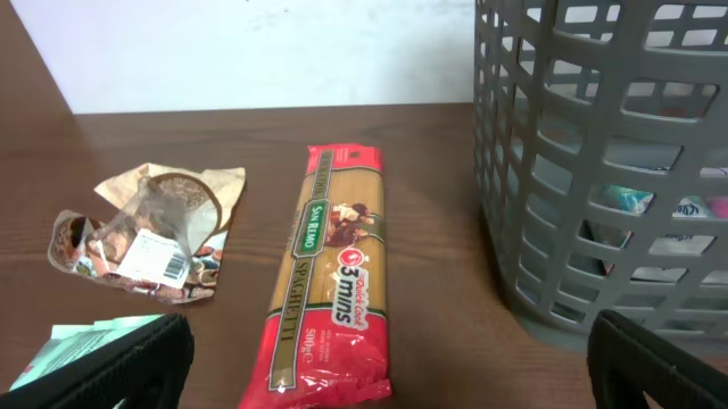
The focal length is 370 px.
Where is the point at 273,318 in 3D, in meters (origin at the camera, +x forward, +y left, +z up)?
(0.256, 0.065, -0.079)

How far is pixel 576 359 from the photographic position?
8.1cm

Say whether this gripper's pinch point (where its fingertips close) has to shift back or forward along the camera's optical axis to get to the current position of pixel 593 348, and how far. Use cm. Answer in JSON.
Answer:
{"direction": "back", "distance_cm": 2.2}

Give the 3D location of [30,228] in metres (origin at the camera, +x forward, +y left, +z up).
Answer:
(0.396, 0.365, -0.025)

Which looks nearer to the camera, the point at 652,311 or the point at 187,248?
the point at 652,311

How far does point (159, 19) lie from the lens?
54.2 cm

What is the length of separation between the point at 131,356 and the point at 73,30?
68.8cm

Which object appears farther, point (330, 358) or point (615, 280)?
point (330, 358)

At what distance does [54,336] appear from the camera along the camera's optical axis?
26.2 cm

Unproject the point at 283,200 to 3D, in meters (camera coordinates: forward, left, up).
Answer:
(0.412, 0.093, 0.006)

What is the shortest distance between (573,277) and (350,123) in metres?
0.413

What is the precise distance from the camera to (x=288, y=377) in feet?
0.724

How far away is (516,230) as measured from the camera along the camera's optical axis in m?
0.231

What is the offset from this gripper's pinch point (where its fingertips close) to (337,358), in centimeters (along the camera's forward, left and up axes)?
(13.2, 1.7, -6.1)

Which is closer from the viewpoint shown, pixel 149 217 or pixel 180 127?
pixel 149 217

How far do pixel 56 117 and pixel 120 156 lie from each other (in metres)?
0.221

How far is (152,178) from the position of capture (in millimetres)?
365

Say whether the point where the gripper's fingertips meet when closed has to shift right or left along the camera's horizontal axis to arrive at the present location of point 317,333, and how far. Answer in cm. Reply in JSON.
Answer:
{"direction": "left", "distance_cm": 3.1}

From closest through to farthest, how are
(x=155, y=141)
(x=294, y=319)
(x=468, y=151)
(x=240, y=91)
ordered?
1. (x=294, y=319)
2. (x=468, y=151)
3. (x=155, y=141)
4. (x=240, y=91)

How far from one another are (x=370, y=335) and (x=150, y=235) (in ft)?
0.694

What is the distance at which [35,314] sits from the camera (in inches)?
11.94

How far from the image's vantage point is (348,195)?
1.177 feet

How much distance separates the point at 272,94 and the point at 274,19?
11.6 cm

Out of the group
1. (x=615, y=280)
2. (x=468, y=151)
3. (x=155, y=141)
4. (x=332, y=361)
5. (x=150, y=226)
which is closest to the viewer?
(x=615, y=280)

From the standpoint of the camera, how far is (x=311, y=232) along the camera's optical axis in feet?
1.056

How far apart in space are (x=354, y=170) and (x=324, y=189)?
0.041 m

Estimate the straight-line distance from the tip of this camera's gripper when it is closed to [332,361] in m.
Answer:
0.145
